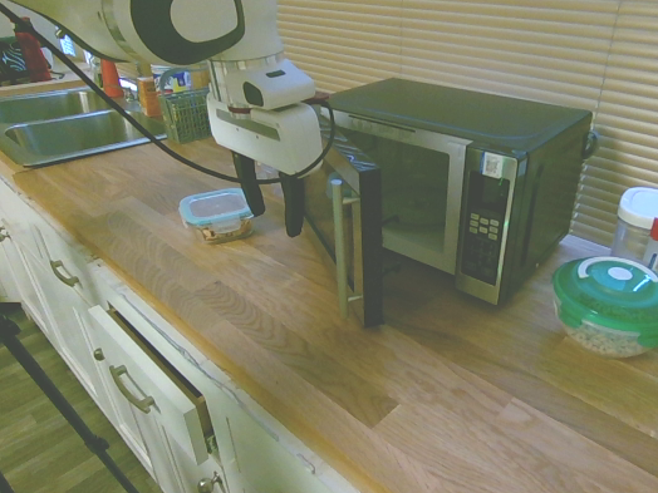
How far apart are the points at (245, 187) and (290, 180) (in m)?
0.115
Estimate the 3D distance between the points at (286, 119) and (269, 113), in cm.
2.1
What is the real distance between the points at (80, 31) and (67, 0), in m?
0.028
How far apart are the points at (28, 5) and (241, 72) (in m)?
0.194
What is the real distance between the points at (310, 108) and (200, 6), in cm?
14.6
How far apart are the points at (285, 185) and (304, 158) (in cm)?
6.3
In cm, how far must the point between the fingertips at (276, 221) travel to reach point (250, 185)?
6.1
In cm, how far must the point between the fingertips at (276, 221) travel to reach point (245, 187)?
6.3
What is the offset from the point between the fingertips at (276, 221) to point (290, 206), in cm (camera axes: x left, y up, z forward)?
-3.1, 1.6, -6.2
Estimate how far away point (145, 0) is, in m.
0.425
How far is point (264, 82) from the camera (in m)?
0.527
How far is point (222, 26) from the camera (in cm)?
47.2
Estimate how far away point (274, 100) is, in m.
0.517
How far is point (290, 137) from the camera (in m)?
0.535
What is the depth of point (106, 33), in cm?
47.0
